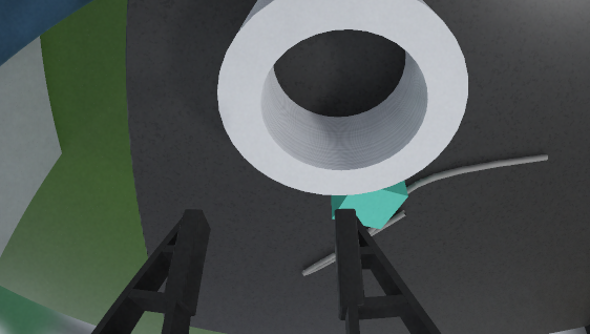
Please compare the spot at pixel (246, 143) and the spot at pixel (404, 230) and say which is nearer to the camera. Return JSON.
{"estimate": "spot at pixel (246, 143)"}

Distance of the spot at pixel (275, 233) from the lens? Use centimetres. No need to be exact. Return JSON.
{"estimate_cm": 30}

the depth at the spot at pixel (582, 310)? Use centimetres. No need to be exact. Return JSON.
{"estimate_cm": 53}

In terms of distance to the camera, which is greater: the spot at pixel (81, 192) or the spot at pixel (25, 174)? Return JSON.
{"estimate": "spot at pixel (81, 192)"}

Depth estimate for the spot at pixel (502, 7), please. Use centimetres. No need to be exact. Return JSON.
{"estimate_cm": 15}

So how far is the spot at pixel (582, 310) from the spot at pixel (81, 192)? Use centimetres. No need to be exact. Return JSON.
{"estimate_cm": 222}

